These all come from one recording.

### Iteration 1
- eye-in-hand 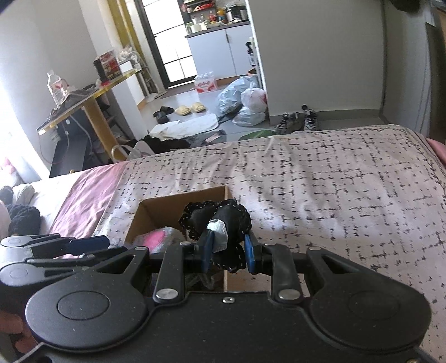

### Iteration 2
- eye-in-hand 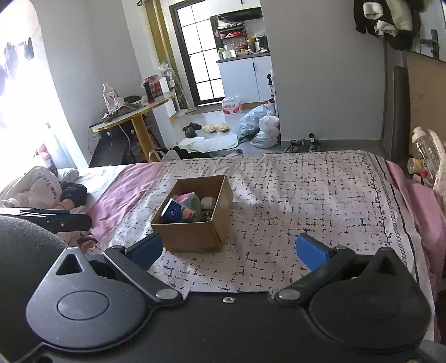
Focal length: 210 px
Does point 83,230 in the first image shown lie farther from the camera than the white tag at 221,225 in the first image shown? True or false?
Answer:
true
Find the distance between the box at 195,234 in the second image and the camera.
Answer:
about 44.7 cm
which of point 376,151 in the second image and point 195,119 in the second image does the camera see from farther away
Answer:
point 195,119 in the second image
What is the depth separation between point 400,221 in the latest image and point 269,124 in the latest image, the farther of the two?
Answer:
about 129.6 cm
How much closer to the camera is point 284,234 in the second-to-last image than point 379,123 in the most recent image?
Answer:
103.3 cm
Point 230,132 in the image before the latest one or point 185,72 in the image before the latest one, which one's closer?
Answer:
point 230,132 in the image before the latest one
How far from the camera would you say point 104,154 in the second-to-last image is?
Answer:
about 127.9 cm
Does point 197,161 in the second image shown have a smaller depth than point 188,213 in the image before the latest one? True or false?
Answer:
false
